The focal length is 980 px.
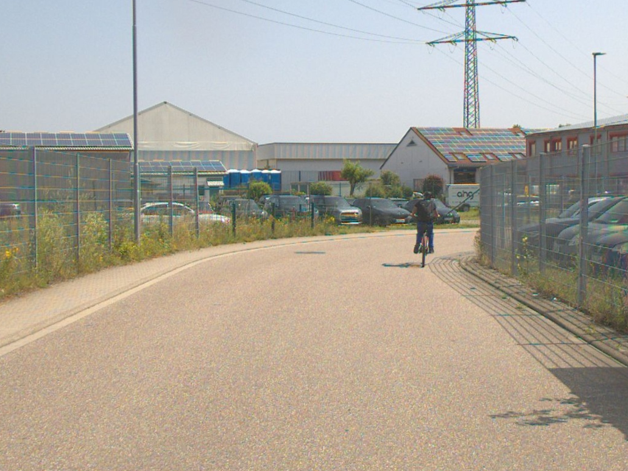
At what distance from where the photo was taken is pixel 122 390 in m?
7.64

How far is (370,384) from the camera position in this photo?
7.87m

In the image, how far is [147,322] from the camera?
11.6 m

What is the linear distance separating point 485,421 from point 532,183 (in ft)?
33.4

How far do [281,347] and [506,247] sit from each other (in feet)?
33.0

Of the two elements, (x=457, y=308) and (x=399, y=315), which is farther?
(x=457, y=308)

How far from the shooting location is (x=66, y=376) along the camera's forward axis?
8.28 meters

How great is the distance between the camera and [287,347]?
9.83m

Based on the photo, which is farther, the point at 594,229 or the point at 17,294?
the point at 17,294

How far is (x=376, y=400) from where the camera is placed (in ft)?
24.3

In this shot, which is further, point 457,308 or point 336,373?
point 457,308

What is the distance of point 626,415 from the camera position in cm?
684

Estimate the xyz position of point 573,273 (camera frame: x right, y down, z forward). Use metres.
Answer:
(3.59, 0.50, 13.47)

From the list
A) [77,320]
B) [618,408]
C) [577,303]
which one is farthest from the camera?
[577,303]

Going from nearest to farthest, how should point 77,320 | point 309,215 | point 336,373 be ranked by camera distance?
1. point 336,373
2. point 77,320
3. point 309,215

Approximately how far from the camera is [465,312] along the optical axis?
1281cm

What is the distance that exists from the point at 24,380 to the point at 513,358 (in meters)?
4.29

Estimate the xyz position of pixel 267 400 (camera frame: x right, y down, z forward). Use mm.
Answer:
(-340, 1152, 7325)

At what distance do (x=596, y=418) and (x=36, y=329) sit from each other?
20.9 feet

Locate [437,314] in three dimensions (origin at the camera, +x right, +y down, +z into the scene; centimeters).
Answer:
(157, 96, 1245)

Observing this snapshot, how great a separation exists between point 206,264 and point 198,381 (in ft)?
42.9

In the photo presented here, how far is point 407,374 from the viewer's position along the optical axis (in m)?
8.28

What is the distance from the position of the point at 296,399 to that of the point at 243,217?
23882 millimetres
